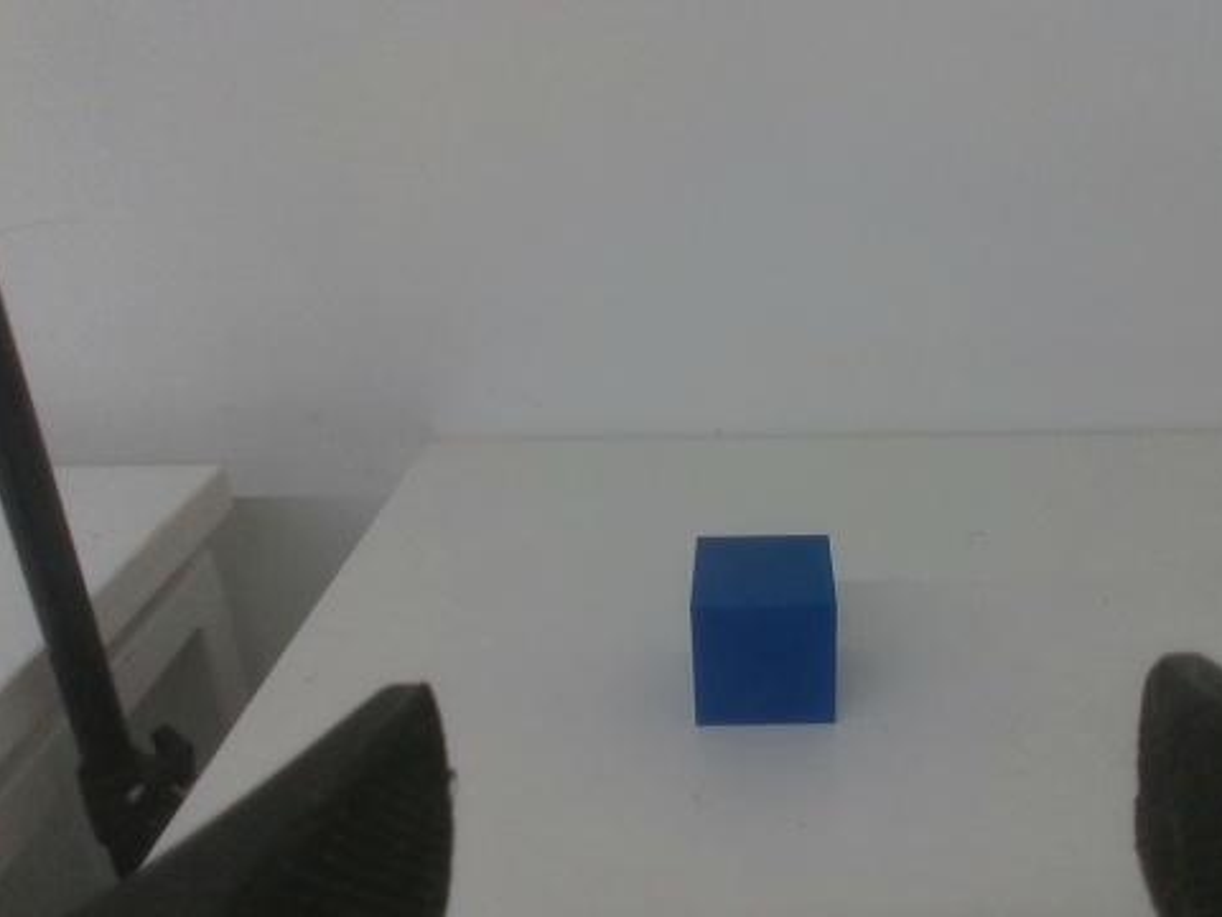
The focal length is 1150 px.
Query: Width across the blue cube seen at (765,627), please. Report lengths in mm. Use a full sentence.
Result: The width across the blue cube seen at (765,627) works out to 50 mm.
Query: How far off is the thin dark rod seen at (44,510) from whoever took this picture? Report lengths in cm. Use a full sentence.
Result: The thin dark rod seen at (44,510) appears at a camera distance of 42.8 cm.
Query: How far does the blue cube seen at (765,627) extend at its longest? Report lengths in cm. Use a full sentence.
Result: From one end to the other, the blue cube seen at (765,627) is roughly 7.0 cm.
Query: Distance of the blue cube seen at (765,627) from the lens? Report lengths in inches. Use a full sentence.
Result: From the lens, the blue cube seen at (765,627) is about 15.8 in away.
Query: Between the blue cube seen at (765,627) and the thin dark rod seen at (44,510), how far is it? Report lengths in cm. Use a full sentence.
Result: The distance separating the thin dark rod seen at (44,510) and the blue cube seen at (765,627) is roughly 27.0 cm.
